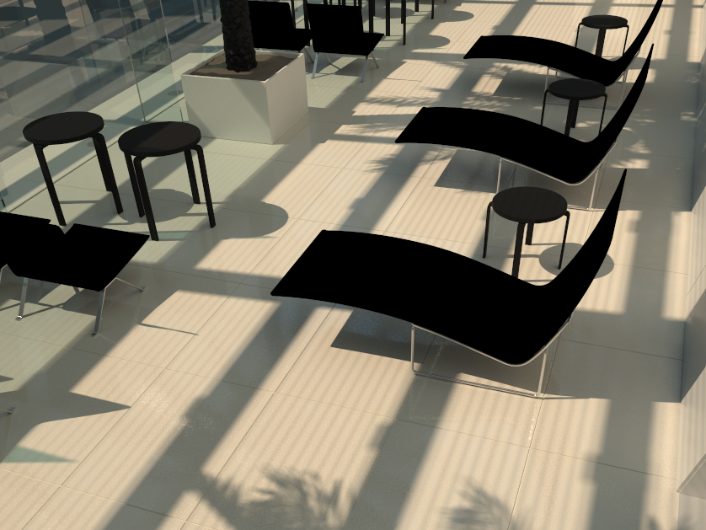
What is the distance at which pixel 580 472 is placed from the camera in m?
3.98

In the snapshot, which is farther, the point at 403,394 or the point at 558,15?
the point at 558,15

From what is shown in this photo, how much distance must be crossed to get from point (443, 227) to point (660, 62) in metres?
5.32

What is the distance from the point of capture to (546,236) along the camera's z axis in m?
6.33

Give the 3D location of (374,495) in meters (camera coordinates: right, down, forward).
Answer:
(0.12, 1.25, 3.89)

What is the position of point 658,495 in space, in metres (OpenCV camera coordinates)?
(1.65, 1.23, 3.81)

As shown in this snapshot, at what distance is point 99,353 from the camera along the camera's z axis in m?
5.12

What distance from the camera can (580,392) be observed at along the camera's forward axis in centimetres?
458

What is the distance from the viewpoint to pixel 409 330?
17.1 ft

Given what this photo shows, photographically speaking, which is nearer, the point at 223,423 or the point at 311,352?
the point at 223,423

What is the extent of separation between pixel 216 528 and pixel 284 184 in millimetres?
4254

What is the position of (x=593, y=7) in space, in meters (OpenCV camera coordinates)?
(3.82, -4.00, 12.67)

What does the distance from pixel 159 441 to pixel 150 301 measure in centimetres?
161

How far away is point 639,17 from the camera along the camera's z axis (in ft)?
39.6

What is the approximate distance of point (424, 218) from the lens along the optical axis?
6.68 meters

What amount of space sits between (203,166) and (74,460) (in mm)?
2974

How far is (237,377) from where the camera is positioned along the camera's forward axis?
483 centimetres

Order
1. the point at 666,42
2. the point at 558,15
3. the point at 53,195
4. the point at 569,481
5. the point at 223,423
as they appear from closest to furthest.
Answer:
1. the point at 569,481
2. the point at 223,423
3. the point at 53,195
4. the point at 666,42
5. the point at 558,15

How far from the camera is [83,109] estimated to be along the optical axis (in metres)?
7.96

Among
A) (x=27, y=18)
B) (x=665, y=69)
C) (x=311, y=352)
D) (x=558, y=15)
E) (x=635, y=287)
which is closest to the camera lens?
(x=311, y=352)

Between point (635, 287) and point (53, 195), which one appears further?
point (53, 195)

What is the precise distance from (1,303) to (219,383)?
2.12 metres

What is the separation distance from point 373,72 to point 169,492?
746 cm
